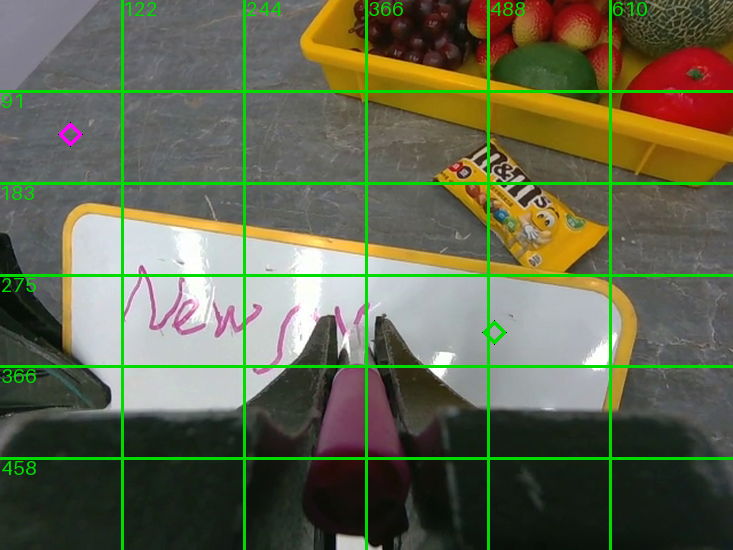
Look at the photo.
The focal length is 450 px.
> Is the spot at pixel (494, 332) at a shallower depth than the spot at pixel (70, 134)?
yes
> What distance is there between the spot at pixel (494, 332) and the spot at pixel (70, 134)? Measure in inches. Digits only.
20.8
